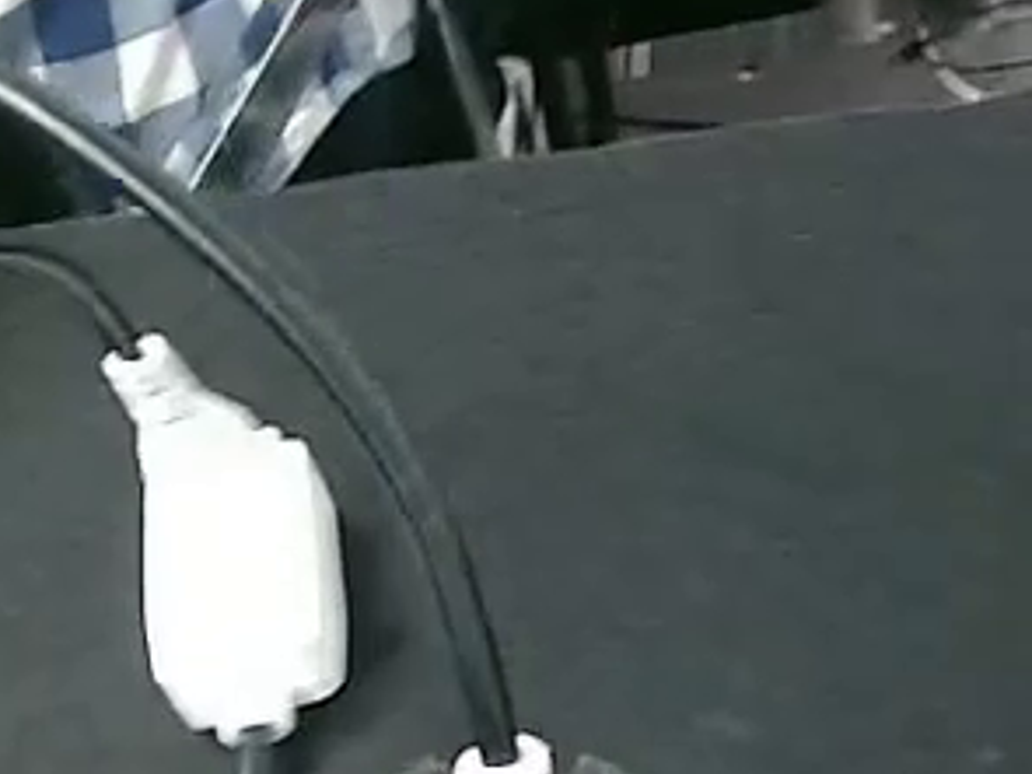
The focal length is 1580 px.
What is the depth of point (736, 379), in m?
0.291
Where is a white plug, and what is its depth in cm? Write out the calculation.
Pixel: (239, 513)
Edge pixels: (211, 392), (266, 738)
Size in the image = sqrt((266 - 211)^2 + (738 - 392)^2) = 350 px
True size ≈ 5.9 cm
Distance = focal length * true size / size in the image = 1580 * 5.9 / 350 = 26.6 cm
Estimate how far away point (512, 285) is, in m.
0.318
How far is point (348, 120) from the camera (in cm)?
76.6
